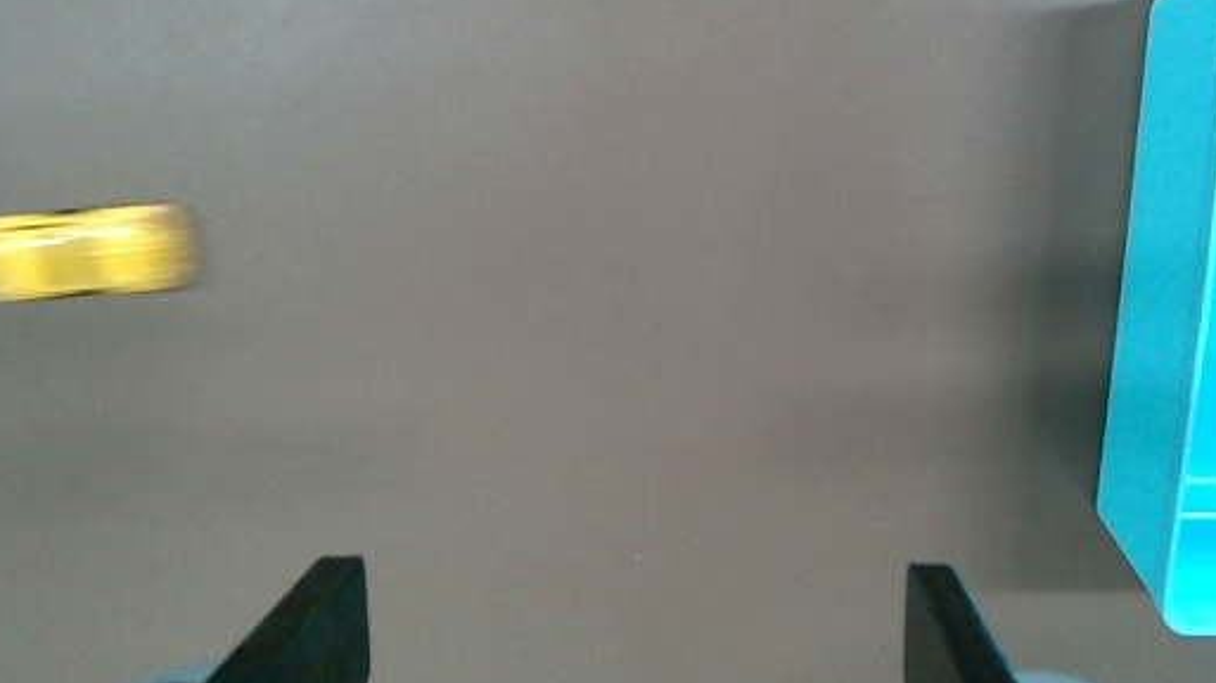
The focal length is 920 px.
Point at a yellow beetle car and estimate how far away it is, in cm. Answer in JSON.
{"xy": [96, 247], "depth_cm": 50.2}
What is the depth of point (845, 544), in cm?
53.6
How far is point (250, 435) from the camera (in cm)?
52.4
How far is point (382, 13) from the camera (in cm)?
48.5
